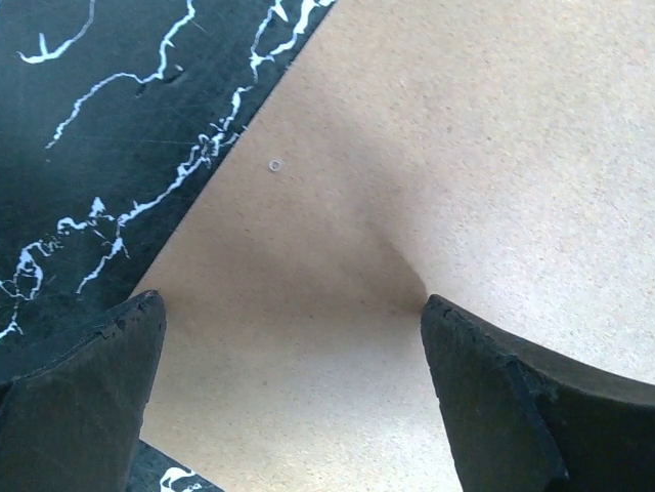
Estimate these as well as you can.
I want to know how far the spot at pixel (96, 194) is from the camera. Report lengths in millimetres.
around 138 mm
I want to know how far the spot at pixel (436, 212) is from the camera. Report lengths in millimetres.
around 155 mm
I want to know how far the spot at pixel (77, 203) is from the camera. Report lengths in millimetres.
around 138 mm
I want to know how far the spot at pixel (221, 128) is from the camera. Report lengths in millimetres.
around 139 mm
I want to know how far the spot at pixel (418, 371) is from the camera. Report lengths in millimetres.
around 170 mm
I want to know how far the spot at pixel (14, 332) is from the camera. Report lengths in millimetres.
around 146 mm
